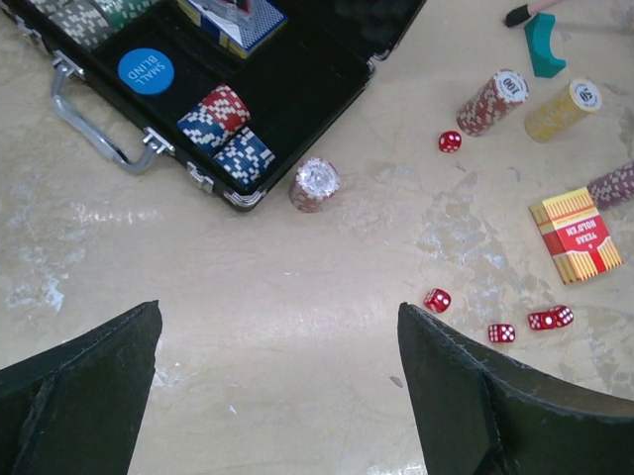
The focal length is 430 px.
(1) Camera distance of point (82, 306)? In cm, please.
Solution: About 33.8 cm.
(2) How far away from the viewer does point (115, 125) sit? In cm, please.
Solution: About 38.4 cm.
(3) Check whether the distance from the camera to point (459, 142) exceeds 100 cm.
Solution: No.
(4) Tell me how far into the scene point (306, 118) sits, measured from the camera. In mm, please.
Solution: About 421 mm.
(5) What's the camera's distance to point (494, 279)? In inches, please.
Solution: About 17.4 in.
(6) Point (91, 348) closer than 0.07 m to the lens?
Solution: No.
